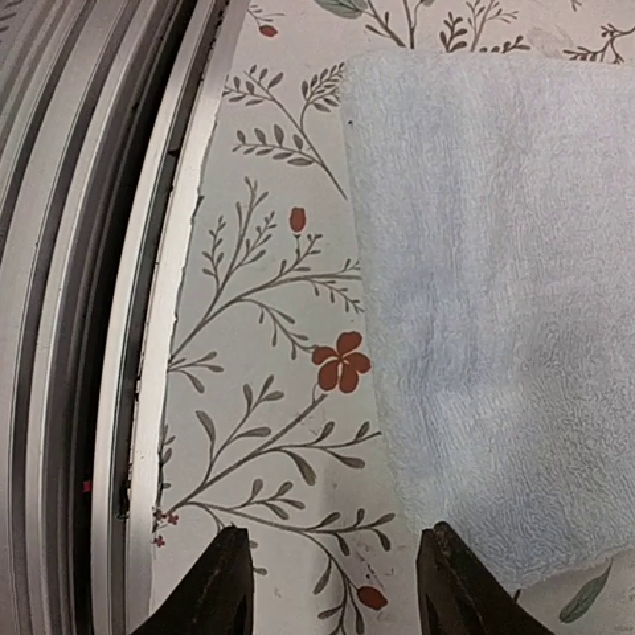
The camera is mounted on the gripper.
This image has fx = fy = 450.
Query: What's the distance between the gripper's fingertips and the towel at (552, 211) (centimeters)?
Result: 11.7 centimeters
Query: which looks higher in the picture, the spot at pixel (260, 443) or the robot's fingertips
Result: the spot at pixel (260, 443)
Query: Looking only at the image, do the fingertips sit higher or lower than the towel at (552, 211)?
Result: lower
